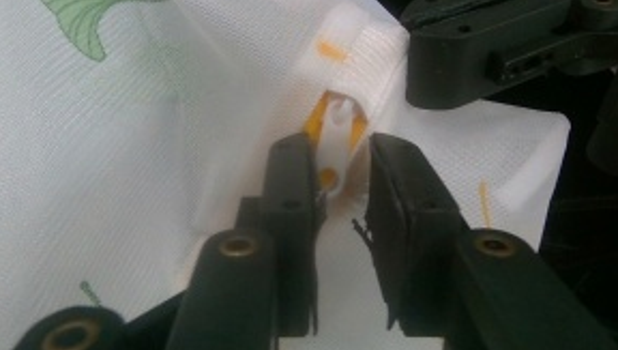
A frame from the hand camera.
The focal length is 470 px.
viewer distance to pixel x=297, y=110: 13 centimetres.
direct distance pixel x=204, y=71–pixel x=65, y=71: 4 centimetres.
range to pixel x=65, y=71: 13 centimetres.
